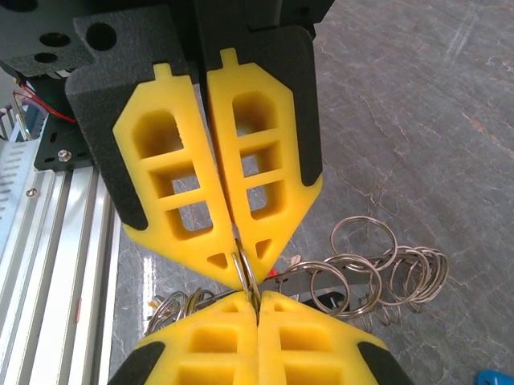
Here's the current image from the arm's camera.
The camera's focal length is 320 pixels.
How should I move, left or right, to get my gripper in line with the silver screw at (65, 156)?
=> left
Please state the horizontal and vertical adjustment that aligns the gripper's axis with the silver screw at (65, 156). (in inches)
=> left by 8.3 in, down by 1.6 in
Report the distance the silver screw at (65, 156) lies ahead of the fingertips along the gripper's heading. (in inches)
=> ~9.8 in
